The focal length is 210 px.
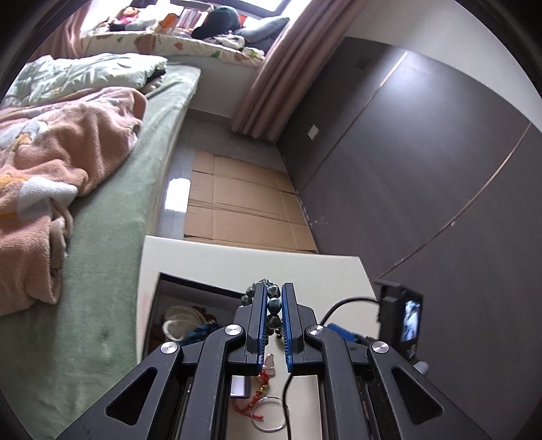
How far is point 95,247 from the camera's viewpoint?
20.5 cm

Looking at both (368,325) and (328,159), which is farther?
(328,159)

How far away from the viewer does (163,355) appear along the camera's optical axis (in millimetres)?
60

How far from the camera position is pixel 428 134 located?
1.893 feet

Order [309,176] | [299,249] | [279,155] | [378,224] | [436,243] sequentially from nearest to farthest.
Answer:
[436,243] < [378,224] < [299,249] < [309,176] < [279,155]

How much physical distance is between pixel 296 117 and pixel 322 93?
32.6cm

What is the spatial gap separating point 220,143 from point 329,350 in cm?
150.2

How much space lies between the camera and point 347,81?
38.66 inches

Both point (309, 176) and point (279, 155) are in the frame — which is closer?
point (309, 176)

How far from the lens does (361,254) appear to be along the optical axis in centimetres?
85.7

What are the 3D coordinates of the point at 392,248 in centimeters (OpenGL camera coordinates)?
(46.9, -5.1, -72.1)

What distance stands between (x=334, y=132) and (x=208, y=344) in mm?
1264

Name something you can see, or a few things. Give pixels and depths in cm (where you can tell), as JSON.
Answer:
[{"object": "open black jewelry box", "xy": [189, 304], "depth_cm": 20.7}, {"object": "dark wall", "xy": [423, 169], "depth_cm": 61.4}, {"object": "metal ring", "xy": [269, 416]}, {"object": "bed", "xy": [101, 237], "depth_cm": 21.8}, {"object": "dark green bead bracelet", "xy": [273, 306]}, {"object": "red tassel charm", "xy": [258, 392], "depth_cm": 20.1}]

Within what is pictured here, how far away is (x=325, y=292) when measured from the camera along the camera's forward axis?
351 mm

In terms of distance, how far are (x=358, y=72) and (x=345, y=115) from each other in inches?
13.28

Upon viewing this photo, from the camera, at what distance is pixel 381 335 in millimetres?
170

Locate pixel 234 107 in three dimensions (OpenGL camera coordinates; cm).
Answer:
(-30.5, 101.5, -141.2)

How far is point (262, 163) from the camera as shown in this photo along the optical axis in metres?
1.409
